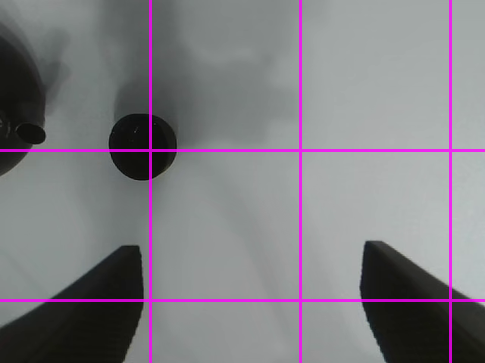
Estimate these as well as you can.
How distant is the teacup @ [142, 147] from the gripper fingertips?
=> ~8.0 inches
